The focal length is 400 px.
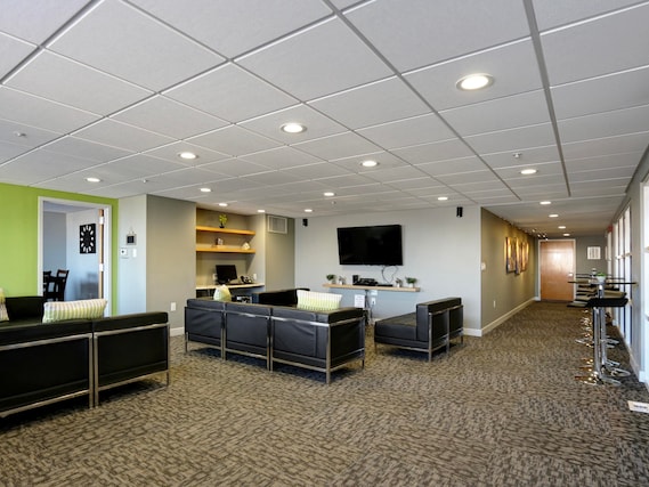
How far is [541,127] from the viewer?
3.26m

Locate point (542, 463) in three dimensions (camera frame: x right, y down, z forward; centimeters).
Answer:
(152, 154, 276)

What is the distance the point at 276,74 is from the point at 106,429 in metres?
3.10

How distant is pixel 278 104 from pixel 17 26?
1.49 metres

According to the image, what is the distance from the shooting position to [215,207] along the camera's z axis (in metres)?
8.38

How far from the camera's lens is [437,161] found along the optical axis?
4.41m

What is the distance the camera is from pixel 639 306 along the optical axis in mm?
4658

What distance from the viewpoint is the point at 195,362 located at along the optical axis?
5393 millimetres

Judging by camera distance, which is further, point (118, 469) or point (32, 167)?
point (32, 167)

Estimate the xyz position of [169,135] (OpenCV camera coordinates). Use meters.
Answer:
(-1.39, -0.97, 3.57)

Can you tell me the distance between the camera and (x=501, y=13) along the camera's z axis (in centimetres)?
178

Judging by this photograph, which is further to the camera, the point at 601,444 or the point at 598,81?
the point at 601,444

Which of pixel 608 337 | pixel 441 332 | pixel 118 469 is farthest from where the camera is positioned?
pixel 608 337

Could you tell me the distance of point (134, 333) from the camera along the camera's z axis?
407 centimetres

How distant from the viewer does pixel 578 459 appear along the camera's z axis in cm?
282

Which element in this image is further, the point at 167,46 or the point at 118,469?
the point at 118,469

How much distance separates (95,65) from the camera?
7.63 feet

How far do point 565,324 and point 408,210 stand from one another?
14.8ft

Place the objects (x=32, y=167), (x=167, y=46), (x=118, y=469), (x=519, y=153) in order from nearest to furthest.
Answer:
1. (x=167, y=46)
2. (x=118, y=469)
3. (x=519, y=153)
4. (x=32, y=167)

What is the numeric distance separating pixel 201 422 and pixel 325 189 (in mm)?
3824

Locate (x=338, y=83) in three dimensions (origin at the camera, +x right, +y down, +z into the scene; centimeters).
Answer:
(9, -102, 253)

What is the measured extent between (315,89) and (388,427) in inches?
108

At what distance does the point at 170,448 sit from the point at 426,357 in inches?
149
